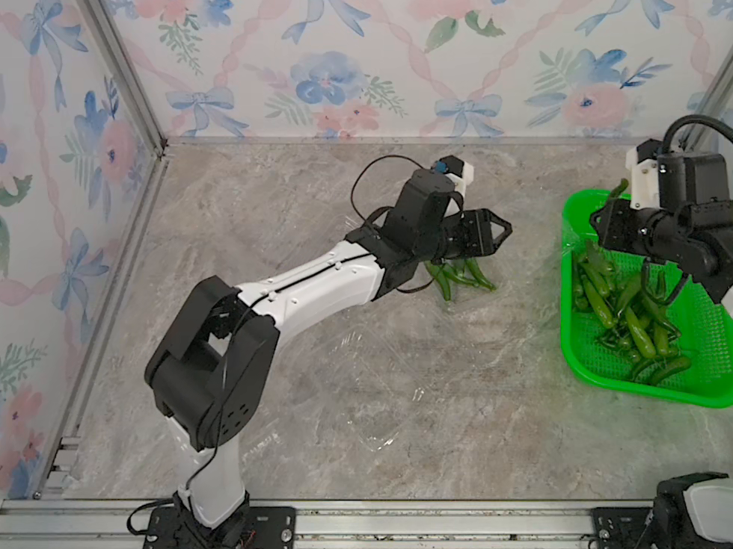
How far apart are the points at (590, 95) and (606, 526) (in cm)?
79.9
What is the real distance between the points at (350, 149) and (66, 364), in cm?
66.2
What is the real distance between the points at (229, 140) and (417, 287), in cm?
78.5
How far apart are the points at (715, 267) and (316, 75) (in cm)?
82.3
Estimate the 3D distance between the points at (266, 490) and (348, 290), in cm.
41.8
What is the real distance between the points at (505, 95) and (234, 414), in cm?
90.0
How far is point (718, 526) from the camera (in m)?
0.609
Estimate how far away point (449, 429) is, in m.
0.851
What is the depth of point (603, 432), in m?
0.851
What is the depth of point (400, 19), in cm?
104.1
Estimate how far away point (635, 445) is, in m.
0.837
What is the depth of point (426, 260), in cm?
76.5
